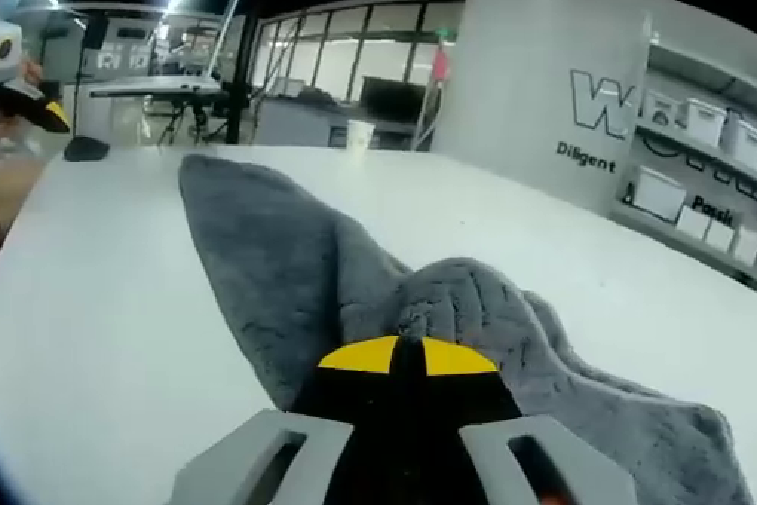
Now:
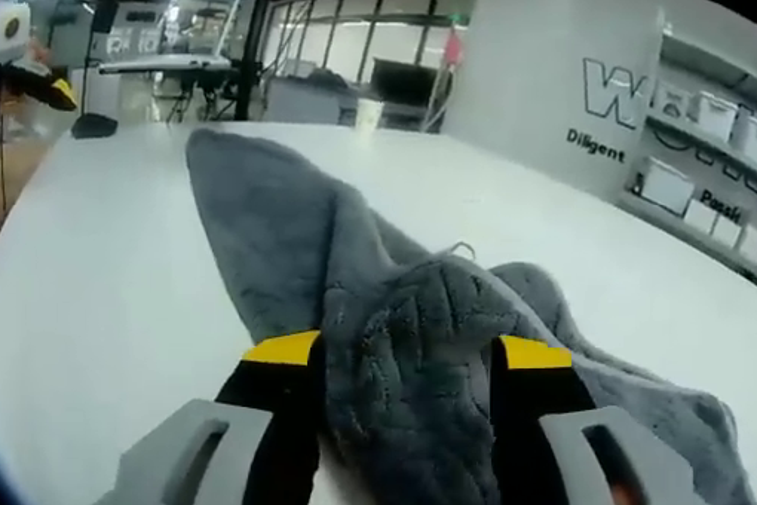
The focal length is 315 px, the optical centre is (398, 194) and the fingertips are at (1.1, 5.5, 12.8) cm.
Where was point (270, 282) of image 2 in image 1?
[271, 316]
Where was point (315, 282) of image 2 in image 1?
[316, 315]
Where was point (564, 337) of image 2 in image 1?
[564, 357]
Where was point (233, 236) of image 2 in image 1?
[230, 268]
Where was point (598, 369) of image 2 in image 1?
[597, 387]
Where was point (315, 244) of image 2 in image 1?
[314, 276]
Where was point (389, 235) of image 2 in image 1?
[392, 261]
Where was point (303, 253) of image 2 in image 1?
[301, 286]
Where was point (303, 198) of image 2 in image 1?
[299, 227]
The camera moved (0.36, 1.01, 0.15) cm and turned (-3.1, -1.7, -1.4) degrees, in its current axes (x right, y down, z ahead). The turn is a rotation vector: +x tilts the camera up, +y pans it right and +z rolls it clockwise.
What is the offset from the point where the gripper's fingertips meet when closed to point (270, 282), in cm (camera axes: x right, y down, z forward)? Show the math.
Match in image 1: (271, 316)
Lens distortion: too large to triangulate
Depth by eye ~ 18.6 cm
Right of the camera ~ -8.2 cm
Down from the camera ~ 5.7 cm
Offset = (right, down, depth) - fingertips = (-8.2, 5.7, 18.6) - (1.1, 5.5, 12.8) = (-9.3, 0.2, 5.8) cm
Would closing now pinch that exact spot? no
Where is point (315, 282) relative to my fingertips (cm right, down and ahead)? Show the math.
Match in image 1: (316, 315)
Lens distortion: too large to triangulate
Depth by eye ~ 19.9 cm
Right of the camera ~ -5.5 cm
Down from the camera ~ 5.9 cm
Offset = (right, down, depth) - fingertips = (-5.5, 5.9, 19.9) - (1.1, 5.5, 12.8) = (-6.6, 0.4, 7.1) cm
Would closing now pinch that exact spot? no
